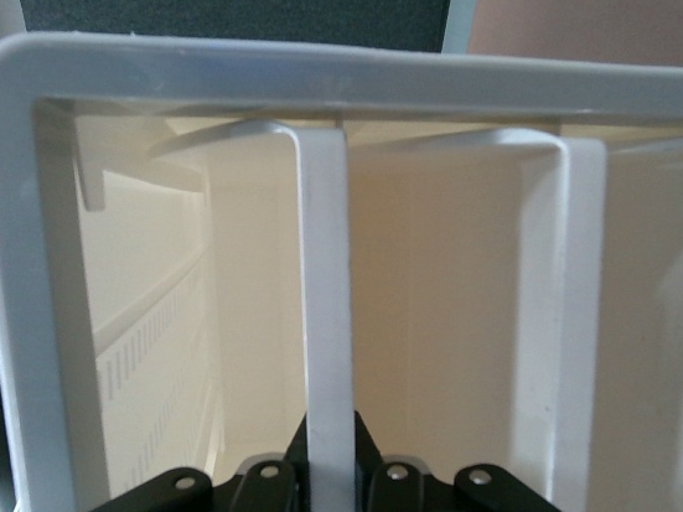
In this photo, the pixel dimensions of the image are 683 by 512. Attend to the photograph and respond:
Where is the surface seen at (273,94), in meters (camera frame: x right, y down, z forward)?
(-0.015, -0.036, 0.111)

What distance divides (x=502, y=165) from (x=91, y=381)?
0.444ft

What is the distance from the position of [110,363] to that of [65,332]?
0.041m

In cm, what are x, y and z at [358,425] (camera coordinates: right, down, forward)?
(0.5, 4.7, 13.3)

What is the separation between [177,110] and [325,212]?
0.042 metres

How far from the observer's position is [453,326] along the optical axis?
20.1 centimetres

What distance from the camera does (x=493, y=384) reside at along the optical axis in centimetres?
17.1

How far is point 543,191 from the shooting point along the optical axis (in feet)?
0.440

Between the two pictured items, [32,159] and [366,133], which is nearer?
[32,159]

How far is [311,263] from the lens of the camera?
116 millimetres

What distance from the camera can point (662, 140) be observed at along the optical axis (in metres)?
0.148

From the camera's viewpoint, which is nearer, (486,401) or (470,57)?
(470,57)

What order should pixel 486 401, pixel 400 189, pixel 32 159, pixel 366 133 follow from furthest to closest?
pixel 400 189, pixel 486 401, pixel 366 133, pixel 32 159

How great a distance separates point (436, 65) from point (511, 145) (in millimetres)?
33

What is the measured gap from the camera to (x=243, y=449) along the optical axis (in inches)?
17.58

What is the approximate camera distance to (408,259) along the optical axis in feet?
0.750

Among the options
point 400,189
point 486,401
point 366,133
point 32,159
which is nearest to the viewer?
point 32,159

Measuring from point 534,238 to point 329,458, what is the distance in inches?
3.35

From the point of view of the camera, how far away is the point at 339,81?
11.2 cm

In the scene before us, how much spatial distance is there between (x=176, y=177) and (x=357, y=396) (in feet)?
0.482

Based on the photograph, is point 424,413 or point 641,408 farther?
point 424,413

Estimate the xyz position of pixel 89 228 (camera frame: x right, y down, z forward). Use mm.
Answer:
(-70, -7, 136)

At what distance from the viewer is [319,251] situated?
0.116 m
